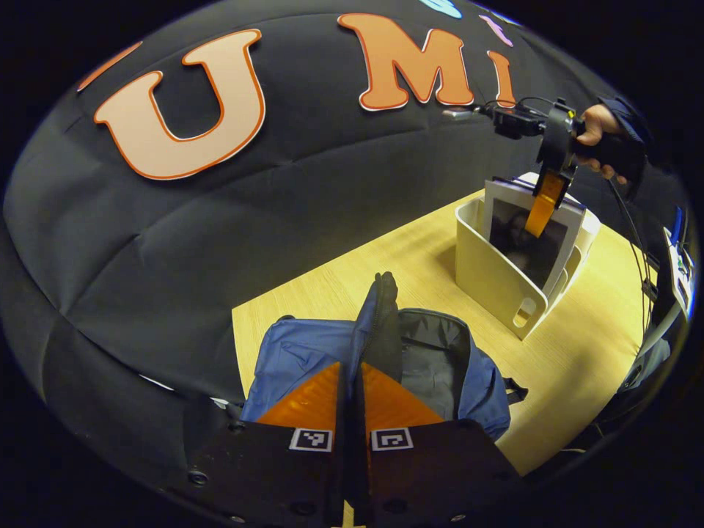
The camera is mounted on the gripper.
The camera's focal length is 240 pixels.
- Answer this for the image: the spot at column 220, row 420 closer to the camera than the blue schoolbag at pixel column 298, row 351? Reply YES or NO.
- NO
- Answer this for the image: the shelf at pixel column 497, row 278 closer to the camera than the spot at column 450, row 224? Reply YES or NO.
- YES
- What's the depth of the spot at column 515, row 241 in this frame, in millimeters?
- ~317 millimeters
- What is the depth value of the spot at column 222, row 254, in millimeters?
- ~484 millimeters
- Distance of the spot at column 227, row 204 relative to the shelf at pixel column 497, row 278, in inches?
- ~20.9 inches
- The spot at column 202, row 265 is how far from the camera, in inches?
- ~18.6 inches
